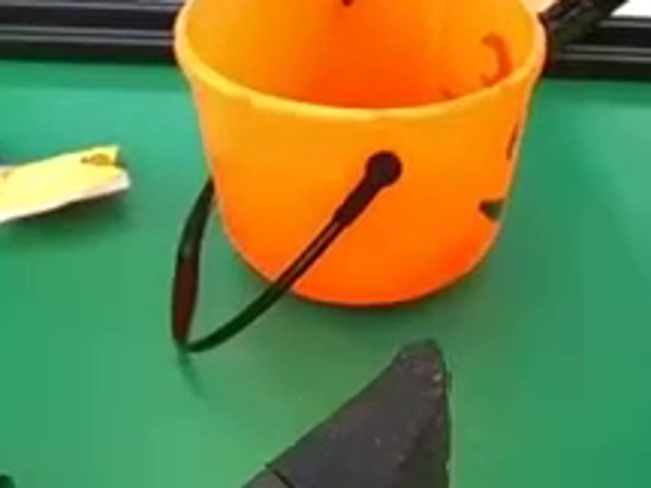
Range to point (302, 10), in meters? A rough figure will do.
Approx. 0.55 m.
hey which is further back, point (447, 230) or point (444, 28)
Point (444, 28).
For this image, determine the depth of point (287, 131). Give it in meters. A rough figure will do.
Approx. 0.42 m.
